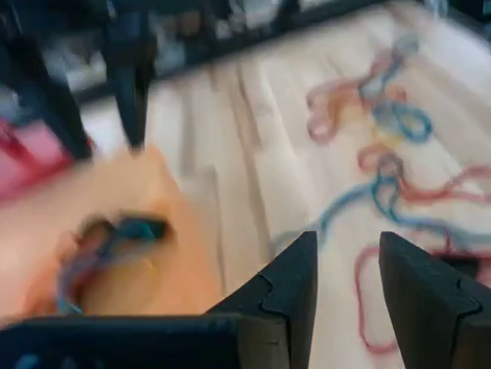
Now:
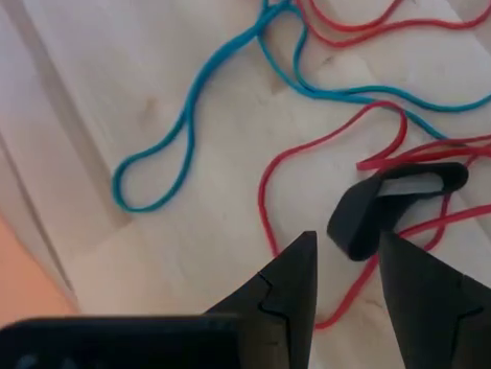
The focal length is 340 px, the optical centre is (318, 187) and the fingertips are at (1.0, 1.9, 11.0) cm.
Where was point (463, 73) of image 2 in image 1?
[486, 221]
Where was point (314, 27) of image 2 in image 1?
[403, 191]
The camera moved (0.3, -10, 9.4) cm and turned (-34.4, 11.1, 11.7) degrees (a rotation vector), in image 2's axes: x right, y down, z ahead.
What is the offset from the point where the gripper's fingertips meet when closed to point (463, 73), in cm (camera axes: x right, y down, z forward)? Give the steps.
Match in image 1: (486, 221)
Lens distortion: small
Corrected for the turn = (486, 221) rotated by (34.4, -11.1, -11.7) degrees = (410, -26)
Disparity in y = -26 − 73 = -99 px
Pixels from centre = -26 − 187 = -213 px
Depth = (focal length × move down − pixels from centre × move ahead) ÷ disparity = (340 × (-10) − (-213) × 9.4) ÷ (-99) = (-3400 − (-2002.2)) ÷ (-99) = -1397.8 ÷ (-99) = 14.1 cm
Right of the camera = (x − centre x) × depth ÷ focal length = (463 − 318) × 14.1 ÷ 340 = 6.0 cm
Down from the camera = (y − centre y) × depth ÷ focal length = (73 − 187) × 14.1 ÷ 340 = -4.7 cm
Offset = (right, down, depth) − fingertips = (6.0, -4.7, 14.1) − (1.0, 1.9, 11.0) = (5.0, -6.6, 3.1) cm
Would closing now pinch that exact spot? no
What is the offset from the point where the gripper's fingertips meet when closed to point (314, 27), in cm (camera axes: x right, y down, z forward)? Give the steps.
Match in image 1: (403, 191)
Lens distortion: small
Corrected for the turn = (403, 191) rotated by (34.4, -11.1, -11.7) degrees = (319, -50)
Disparity in y = -50 − 27 = -77 px
Pixels from centre = -50 − 187 = -237 px
Depth = (focal length × move down − pixels from centre × move ahead) ÷ disparity = (340 × (-10) − (-237) × 9.4) ÷ (-77) = (-3400 − (-2227.8)) ÷ (-77) = -1172.2 ÷ (-77) = 15.2 cm
Right of the camera = (x − centre x) × depth ÷ focal length = (314 − 318) × 15.2 ÷ 340 = -0.2 cm
Down from the camera = (y − centre y) × depth ÷ focal length = (27 − 187) × 15.2 ÷ 340 = -7.2 cm
Offset = (right, down, depth) − fingertips = (-0.2, -7.2, 15.2) − (1.0, 1.9, 11.0) = (-1.2, -9.1, 4.2) cm
Would closing now pinch that exact spot? no
